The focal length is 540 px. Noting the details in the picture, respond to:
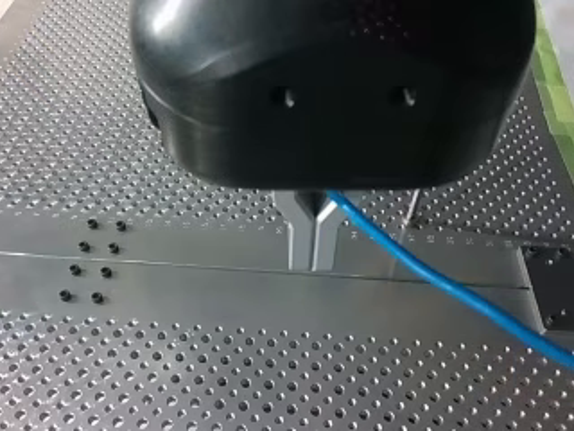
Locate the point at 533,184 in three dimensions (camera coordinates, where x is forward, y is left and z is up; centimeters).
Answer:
(64.0, -28.4, 3.6)

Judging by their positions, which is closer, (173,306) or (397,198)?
(173,306)

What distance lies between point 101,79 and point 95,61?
4.5cm

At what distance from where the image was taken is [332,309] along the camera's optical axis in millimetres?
514

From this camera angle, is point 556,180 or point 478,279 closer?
point 478,279

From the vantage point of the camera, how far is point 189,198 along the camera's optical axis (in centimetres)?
60.3

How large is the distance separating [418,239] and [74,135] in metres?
0.428

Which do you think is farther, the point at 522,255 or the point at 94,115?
the point at 94,115

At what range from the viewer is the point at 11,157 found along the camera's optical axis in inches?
25.05

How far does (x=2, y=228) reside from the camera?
56.3 cm

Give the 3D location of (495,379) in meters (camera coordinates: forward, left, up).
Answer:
(0.475, -0.181, -0.142)

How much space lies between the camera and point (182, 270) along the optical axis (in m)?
0.537

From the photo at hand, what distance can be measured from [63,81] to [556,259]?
0.643 m

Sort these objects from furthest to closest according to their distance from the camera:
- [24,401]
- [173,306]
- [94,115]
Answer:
1. [94,115]
2. [173,306]
3. [24,401]

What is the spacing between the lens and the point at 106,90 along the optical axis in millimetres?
728

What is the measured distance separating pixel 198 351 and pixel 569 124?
0.551 meters

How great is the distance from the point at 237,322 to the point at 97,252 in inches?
6.52

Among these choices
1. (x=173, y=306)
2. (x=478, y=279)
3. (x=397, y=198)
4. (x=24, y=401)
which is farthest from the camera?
(x=397, y=198)

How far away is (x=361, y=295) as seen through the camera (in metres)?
0.527

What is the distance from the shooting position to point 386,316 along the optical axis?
51.2 cm

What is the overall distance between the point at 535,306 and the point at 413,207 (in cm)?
14.9

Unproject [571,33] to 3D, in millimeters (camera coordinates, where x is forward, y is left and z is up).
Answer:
(876, -444, 284)

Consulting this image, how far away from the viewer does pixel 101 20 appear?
2.769 ft
